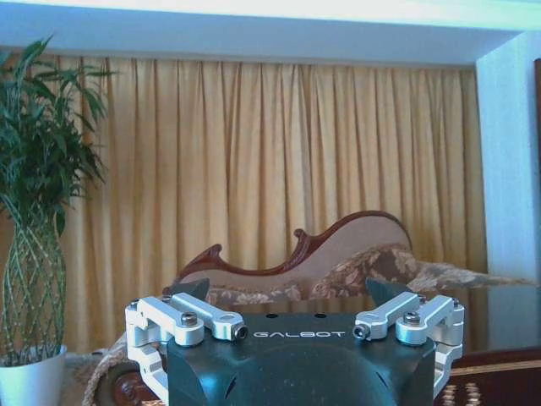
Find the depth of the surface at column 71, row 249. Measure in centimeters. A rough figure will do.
251cm
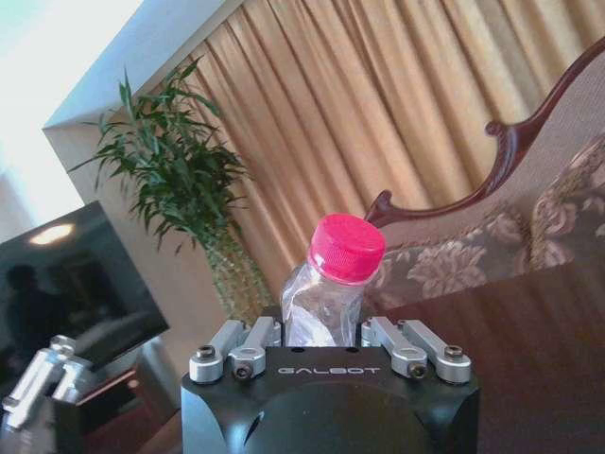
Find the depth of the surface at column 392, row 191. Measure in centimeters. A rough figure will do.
234cm
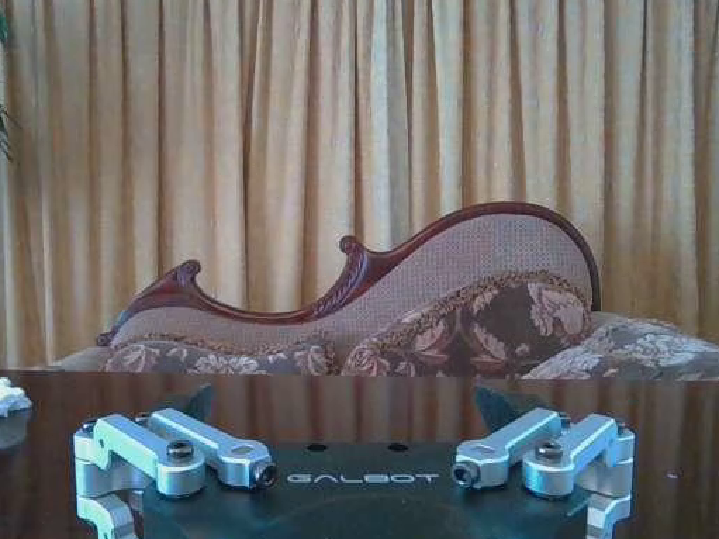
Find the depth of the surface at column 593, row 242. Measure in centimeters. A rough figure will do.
236cm
